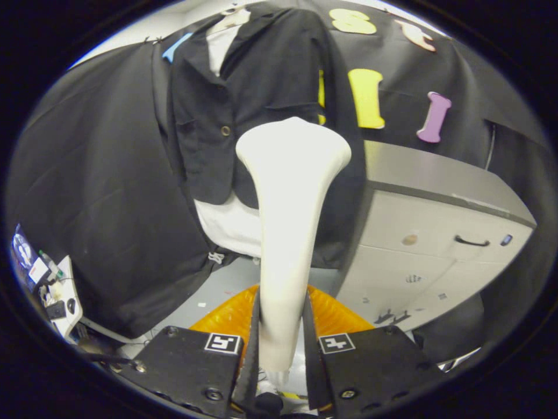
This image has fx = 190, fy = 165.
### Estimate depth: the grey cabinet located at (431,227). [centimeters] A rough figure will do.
26

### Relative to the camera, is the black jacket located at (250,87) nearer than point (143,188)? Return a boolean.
true

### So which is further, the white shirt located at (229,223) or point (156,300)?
point (156,300)

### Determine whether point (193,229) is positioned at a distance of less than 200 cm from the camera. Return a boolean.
true

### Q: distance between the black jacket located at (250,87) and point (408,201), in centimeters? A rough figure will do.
36

